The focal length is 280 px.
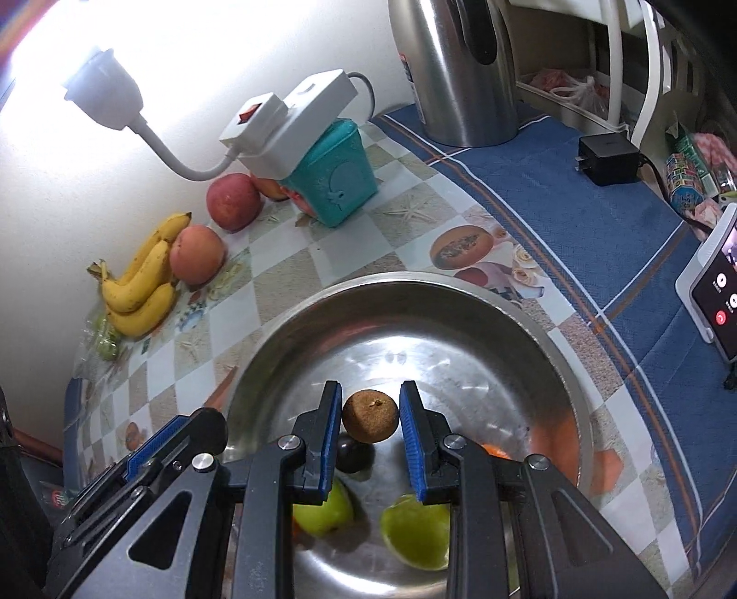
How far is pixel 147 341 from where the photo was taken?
0.310 m

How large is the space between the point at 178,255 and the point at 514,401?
0.350 m

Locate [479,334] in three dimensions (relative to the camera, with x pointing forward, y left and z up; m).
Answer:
(0.162, -0.068, -0.010)

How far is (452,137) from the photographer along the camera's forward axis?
0.261m

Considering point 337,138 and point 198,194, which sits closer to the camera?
point 337,138

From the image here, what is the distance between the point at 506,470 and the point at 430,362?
11.0cm

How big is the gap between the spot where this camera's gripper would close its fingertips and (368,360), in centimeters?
6.5

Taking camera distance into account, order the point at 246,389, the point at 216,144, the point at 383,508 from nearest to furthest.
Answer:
the point at 383,508
the point at 246,389
the point at 216,144

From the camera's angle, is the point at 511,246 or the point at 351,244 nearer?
the point at 511,246

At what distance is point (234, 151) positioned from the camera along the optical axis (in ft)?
0.524

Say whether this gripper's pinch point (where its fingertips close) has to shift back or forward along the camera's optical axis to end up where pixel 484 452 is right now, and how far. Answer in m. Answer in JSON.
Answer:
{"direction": "back", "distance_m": 0.056}

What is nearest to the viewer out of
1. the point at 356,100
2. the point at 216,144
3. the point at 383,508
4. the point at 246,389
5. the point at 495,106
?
the point at 383,508

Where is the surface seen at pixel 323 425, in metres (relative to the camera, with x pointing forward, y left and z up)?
(0.088, 0.014, -0.036)

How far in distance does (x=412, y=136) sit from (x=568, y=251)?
0.239 m

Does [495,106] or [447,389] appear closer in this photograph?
[447,389]

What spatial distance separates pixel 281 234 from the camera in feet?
0.953

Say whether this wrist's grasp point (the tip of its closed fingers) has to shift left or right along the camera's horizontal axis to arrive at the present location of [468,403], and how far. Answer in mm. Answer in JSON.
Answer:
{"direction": "right", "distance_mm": 61}

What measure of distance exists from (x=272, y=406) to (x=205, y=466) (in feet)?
0.452

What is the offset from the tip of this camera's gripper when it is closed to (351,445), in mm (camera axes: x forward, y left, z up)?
(23, 10, -38)

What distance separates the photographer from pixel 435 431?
0.289 feet

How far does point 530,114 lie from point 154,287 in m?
0.552

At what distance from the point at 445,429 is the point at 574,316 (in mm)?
135

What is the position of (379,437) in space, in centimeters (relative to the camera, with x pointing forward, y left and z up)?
(11.8, -0.6, -5.3)

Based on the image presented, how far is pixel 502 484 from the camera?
6.4 cm

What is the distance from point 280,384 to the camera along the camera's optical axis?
199 millimetres

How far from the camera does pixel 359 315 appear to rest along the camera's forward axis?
0.635 feet

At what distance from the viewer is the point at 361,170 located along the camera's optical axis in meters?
0.238
